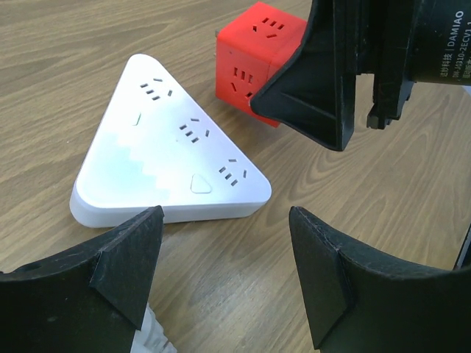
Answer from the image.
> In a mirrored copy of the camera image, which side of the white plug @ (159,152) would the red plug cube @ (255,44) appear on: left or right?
Left
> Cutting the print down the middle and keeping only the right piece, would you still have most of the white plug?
No
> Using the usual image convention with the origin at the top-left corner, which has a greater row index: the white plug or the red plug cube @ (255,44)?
The white plug
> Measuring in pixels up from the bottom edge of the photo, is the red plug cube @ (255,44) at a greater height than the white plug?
Yes
